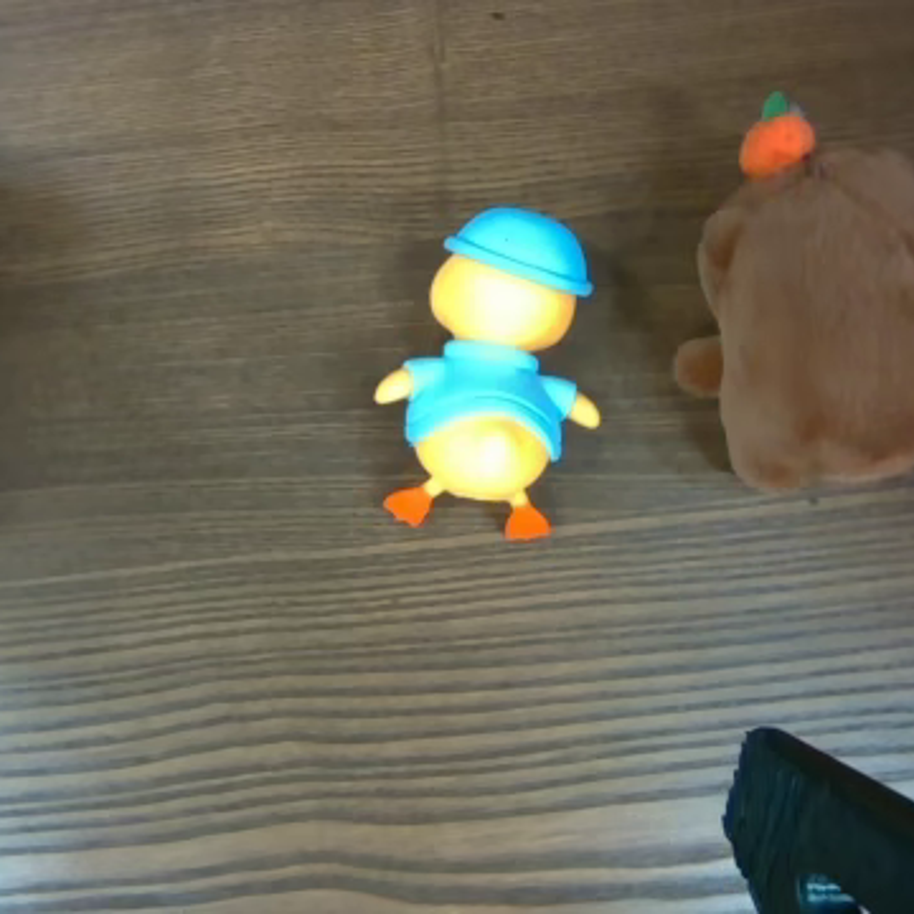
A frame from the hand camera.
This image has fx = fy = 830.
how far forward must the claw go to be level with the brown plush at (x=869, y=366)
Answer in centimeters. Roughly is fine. Still 16 cm.
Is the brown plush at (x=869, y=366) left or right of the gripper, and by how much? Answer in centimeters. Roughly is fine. 15 cm right, more or less.
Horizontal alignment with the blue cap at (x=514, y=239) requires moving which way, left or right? Easy: right.
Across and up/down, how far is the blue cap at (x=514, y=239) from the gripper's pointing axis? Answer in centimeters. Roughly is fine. Shift 6 cm right and 2 cm up.
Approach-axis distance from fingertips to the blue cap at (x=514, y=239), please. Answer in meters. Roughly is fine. 0.21 m.
